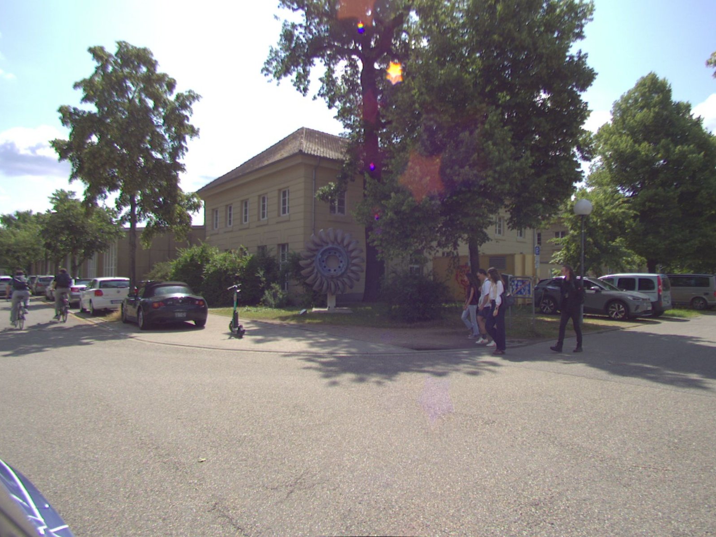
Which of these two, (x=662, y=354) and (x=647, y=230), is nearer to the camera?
(x=662, y=354)

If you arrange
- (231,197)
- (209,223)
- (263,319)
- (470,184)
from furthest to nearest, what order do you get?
1. (209,223)
2. (231,197)
3. (263,319)
4. (470,184)

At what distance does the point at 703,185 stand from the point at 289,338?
87.1 ft

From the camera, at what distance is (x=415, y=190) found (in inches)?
551

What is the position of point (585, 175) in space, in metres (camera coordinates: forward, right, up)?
(14.43, 7.51, 2.97)

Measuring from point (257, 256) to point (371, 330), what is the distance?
1304cm

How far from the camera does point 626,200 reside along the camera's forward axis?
28.0 metres

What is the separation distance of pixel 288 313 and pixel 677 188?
23105 mm

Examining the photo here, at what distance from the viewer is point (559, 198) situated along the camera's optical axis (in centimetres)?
1750

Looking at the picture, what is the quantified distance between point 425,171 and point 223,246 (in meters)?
21.9

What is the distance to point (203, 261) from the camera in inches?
878

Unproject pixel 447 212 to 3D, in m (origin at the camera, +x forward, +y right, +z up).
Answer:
(15.86, 3.21, 1.94)

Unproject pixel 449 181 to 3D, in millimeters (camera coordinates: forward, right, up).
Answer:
(15363, 3171, 2947)

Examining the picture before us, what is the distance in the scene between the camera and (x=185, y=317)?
41.3 feet

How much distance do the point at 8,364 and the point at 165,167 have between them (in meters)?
9.95

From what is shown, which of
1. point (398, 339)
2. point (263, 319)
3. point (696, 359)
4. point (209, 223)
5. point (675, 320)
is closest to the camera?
point (696, 359)

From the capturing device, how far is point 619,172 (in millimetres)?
27843

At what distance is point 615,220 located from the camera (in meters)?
23.2

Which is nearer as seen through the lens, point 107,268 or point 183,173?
point 183,173

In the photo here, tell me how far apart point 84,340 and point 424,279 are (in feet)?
29.9

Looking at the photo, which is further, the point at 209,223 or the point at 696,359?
the point at 209,223

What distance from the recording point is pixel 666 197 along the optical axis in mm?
25001

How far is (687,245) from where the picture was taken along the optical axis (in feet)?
80.7
